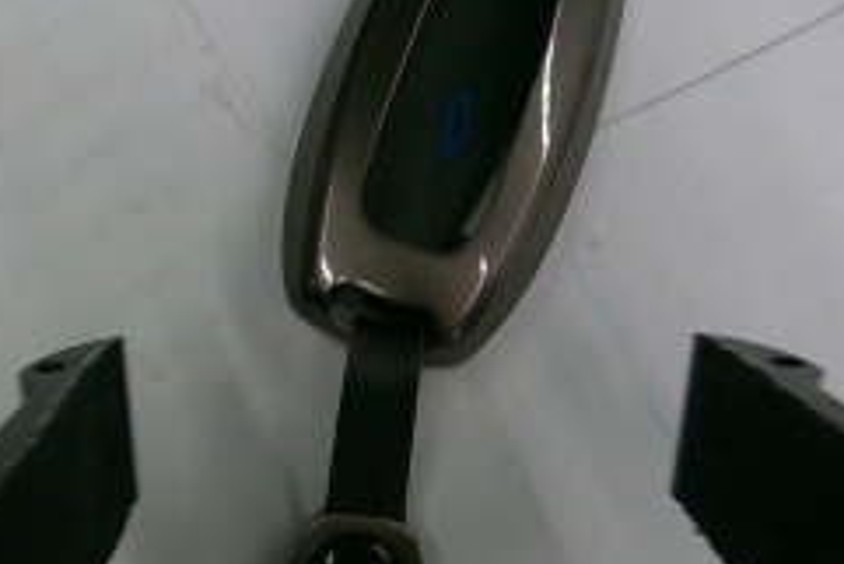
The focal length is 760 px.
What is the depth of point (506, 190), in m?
0.109
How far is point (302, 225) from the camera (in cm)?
11.1
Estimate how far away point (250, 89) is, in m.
0.127
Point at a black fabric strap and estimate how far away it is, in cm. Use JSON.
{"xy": [379, 394], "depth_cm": 11.0}
